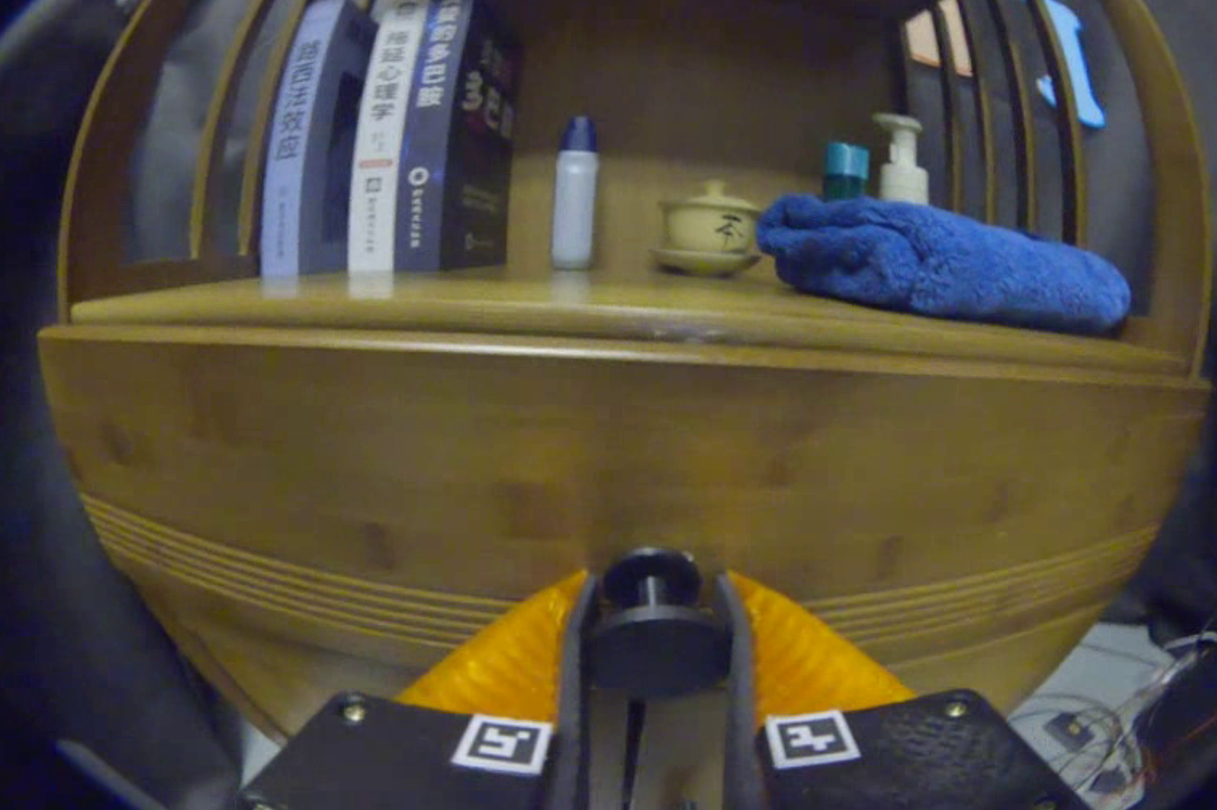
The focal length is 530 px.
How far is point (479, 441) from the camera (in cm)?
12.8
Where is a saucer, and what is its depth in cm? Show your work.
Position in the image: (708, 264)
Edge pixels: (656, 261), (754, 263)
Apparent size = sqrt((754 - 656)**2 + (263 - 261)**2) = 98 px
Actual size ~ 7.2 cm
Depth = focal length * actual size / apparent size = 530 * 7.2 / 98 = 38.9 cm
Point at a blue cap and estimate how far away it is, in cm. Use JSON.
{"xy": [844, 155], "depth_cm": 38.5}
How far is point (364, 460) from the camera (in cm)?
12.7
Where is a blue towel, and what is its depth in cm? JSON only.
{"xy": [894, 256], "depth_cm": 19.1}
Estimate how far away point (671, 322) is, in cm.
13.1
